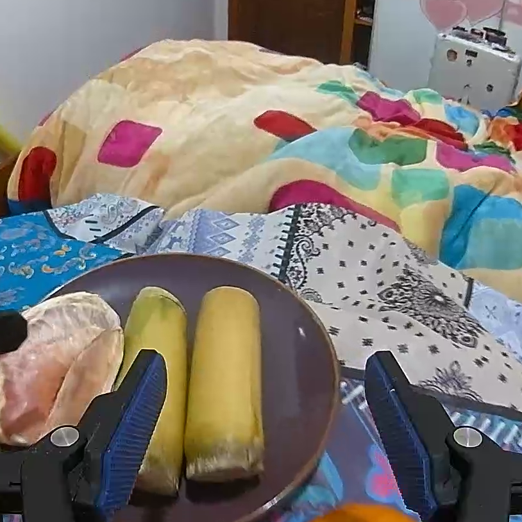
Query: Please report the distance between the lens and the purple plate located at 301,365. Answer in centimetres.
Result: Approx. 20.7 centimetres
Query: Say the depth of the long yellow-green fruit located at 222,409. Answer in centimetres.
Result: Approx. 16.1 centimetres
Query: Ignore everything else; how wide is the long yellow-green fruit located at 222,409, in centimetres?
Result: Approx. 3.3 centimetres
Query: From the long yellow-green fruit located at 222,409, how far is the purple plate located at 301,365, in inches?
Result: Approx. 2.4 inches
